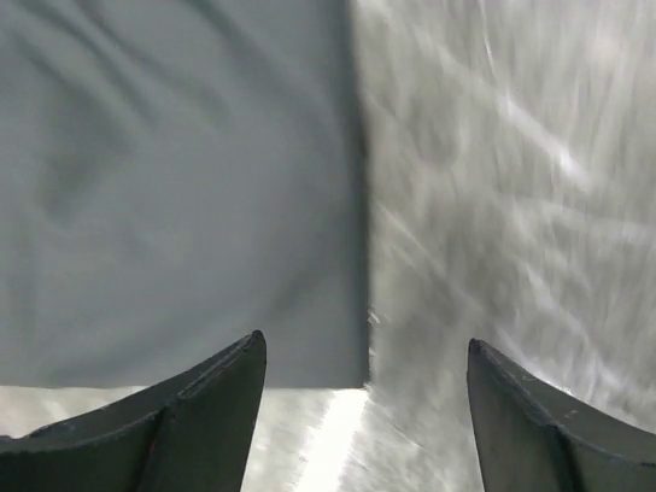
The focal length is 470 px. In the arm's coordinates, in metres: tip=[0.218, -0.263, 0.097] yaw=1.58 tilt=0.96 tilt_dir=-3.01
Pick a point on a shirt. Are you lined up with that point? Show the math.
Shirt: pixel (182, 181)
Spot straight below the gripper: (405, 340)
Offset right in the image ≈ -0.125 m
Offset up in the image ≈ 0.087 m
Image right, in the arm's axes = (cos(yaw), sin(yaw)) = (cos(1.58), sin(1.58)) = (-0.009, 1.000)
Image up, in the arm's axes = (-sin(yaw), cos(yaw)) = (-1.000, -0.009)
Move = offset right × image right + offset up × image up = -0.125 × (-0.009, 1.000) + 0.087 × (-1.000, -0.009) = (-0.086, -0.126) m
Goal = tip + move = (0.218, -0.263) + (-0.086, -0.126) = (0.132, -0.389) m
Distance to move = √((-0.086)² + (-0.126)²) = 0.153 m
Lined up (within 0.02 m)? 0.153 ≥ 0.02, so no
